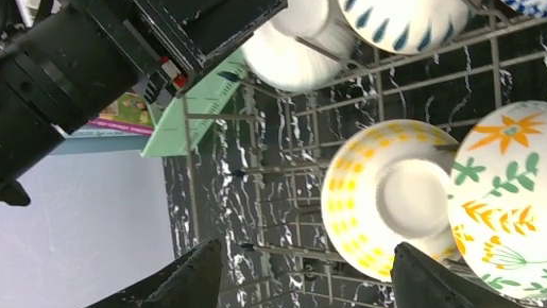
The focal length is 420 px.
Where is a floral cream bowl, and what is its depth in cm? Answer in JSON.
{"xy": [545, 191], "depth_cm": 19.9}
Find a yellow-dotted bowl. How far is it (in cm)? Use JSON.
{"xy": [385, 200], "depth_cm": 26.6}
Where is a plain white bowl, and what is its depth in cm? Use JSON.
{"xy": [286, 64], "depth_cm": 37.5}
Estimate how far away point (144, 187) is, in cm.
83.3
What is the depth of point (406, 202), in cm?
26.6
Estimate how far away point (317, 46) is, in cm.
36.1
